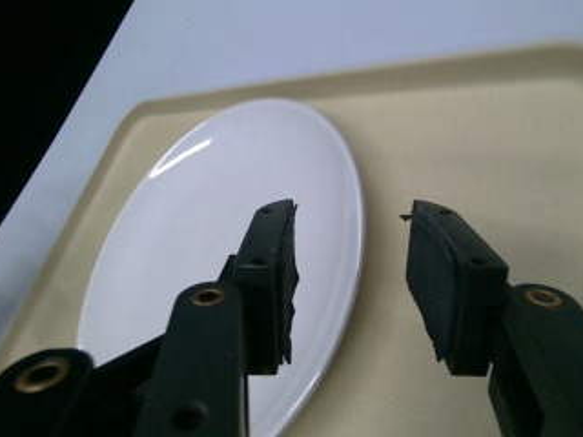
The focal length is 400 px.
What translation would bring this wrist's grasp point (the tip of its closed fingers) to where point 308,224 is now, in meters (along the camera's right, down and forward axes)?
(-0.008, -0.003, 0.085)

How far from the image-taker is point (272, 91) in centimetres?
25.0

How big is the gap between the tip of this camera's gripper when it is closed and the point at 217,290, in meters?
0.048

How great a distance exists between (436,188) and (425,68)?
0.191 ft

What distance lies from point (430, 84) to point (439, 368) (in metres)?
0.124

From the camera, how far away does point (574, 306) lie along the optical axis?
0.211ft

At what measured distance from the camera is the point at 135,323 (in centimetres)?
24.8

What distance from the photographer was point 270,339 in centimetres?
7.7

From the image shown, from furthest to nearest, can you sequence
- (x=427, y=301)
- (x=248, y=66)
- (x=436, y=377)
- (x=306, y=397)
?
(x=248, y=66)
(x=306, y=397)
(x=436, y=377)
(x=427, y=301)

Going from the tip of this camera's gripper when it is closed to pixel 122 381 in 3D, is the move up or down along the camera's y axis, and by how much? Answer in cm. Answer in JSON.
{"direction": "down", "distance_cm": 2.0}

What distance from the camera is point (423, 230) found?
0.298 feet

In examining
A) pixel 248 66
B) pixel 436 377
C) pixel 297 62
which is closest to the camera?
pixel 436 377

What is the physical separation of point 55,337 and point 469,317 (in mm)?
316

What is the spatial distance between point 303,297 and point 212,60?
0.242 m

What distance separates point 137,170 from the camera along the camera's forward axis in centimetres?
33.6

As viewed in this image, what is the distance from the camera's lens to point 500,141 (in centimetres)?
15.1

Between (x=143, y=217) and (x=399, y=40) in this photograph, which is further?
(x=143, y=217)

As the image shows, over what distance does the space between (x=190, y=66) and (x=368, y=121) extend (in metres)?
0.225

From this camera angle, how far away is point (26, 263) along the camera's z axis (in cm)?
40.3

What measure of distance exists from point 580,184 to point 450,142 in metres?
0.052

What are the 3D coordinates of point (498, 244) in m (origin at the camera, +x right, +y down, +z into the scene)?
(0.074, 0.009, 0.136)

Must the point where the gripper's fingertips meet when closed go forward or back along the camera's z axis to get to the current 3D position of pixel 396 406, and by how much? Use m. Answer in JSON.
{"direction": "forward", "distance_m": 0.026}

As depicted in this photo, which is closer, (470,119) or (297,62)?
(470,119)

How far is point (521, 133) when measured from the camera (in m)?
0.147

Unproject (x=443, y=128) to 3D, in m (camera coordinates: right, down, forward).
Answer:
(0.067, -0.040, 0.169)

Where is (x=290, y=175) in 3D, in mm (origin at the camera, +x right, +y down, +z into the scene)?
(0, -24, 219)
